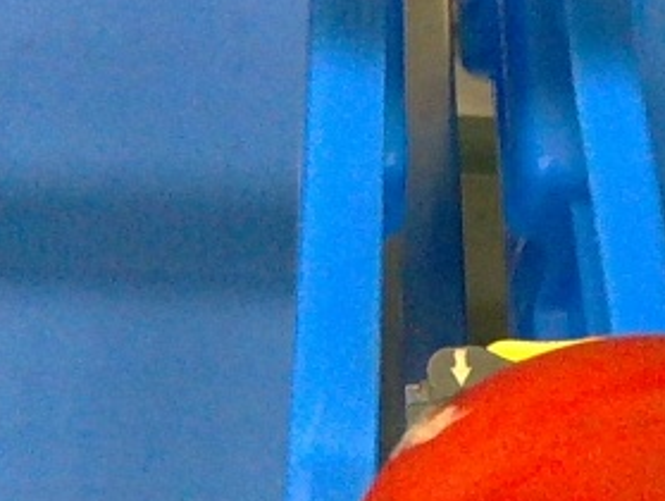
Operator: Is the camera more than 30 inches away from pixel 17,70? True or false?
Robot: False
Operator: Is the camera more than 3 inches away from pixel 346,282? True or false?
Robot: True
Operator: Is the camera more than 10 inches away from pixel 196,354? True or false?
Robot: True
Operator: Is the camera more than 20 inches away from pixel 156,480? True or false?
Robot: False
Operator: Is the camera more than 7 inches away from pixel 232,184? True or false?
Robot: True
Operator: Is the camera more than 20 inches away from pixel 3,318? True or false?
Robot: False
